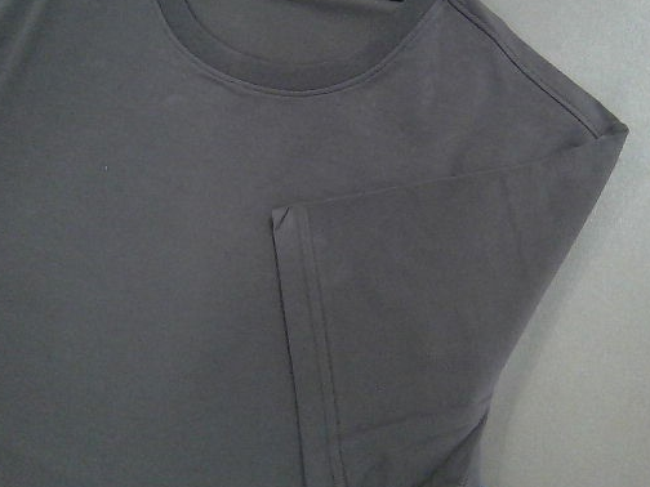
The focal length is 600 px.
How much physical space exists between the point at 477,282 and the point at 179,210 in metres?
0.18

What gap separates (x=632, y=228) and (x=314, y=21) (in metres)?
0.23

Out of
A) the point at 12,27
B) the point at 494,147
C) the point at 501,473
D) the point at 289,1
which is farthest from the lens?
the point at 12,27

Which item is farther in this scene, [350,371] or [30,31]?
[30,31]

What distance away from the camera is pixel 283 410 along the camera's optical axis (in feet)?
1.12

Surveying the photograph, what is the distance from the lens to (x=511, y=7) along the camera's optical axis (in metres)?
0.35

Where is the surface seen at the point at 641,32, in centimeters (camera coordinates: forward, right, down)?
(33.9, 18.6, -12.4)

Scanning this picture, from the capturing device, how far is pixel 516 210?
33.5cm

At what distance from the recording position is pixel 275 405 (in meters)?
0.34

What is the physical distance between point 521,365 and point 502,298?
0.125ft

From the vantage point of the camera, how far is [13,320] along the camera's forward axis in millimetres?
374

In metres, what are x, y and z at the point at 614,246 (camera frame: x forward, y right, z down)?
(0.325, 0.162, 0.002)

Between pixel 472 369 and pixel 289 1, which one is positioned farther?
pixel 289 1

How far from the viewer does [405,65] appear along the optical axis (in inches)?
14.08

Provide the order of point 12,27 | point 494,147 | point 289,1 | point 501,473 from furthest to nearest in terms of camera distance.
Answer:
point 12,27
point 289,1
point 494,147
point 501,473

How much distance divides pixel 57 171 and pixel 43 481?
186 mm

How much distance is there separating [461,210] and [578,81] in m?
0.10

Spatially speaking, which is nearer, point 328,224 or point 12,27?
point 328,224

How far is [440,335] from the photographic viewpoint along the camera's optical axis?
0.33m

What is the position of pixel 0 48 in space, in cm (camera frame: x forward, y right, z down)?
(40.4, -21.4, -12.9)

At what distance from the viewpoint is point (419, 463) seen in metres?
0.32

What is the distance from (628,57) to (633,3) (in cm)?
3.4

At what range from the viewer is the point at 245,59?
1.233 feet
